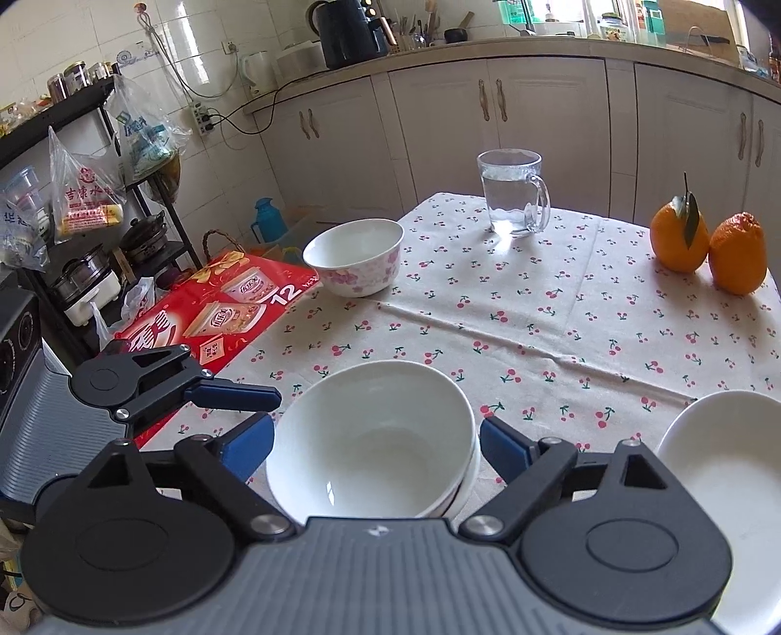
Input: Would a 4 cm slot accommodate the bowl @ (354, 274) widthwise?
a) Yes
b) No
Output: b) No
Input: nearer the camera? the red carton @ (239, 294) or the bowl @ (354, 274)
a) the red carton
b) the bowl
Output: b) the bowl
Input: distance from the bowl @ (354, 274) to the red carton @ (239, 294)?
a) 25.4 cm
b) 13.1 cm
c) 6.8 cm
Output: a) 25.4 cm
